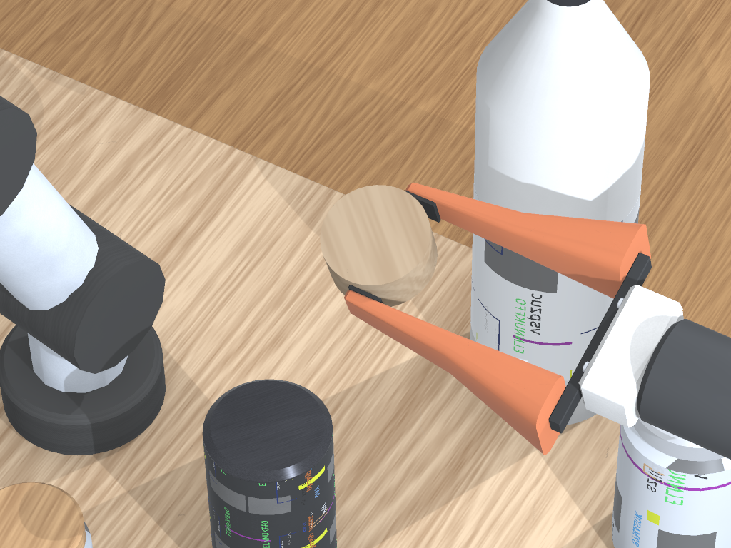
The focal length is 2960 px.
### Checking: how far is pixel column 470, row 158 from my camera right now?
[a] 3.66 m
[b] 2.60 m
[b]

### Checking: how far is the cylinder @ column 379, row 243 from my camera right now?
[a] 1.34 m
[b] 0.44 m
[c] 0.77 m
[a]

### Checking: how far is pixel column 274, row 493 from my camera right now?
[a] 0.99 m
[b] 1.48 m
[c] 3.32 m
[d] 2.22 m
[b]

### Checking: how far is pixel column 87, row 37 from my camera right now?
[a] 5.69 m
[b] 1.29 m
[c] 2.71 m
[c]

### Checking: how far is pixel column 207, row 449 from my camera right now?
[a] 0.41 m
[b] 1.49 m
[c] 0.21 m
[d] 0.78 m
[b]

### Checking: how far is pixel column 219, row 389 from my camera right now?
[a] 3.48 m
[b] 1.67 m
[b]

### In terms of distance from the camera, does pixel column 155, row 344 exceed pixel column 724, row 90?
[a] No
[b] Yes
[a]

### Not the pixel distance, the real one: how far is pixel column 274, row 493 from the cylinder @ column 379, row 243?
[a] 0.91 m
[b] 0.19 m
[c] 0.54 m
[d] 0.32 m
[b]

